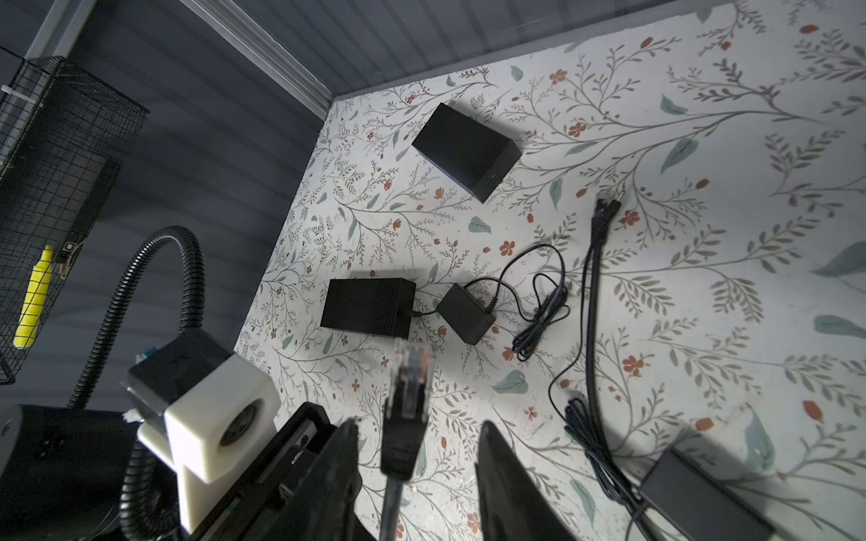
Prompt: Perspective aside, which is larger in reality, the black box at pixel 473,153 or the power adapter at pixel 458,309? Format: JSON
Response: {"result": "black box"}

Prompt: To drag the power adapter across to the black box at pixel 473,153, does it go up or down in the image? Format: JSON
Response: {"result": "up"}

